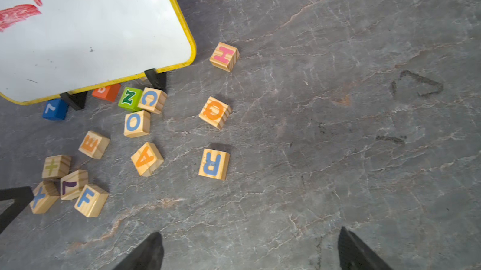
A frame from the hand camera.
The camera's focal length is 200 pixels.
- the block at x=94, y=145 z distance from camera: 11.2 inches.
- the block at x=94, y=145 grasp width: 1.3 inches.
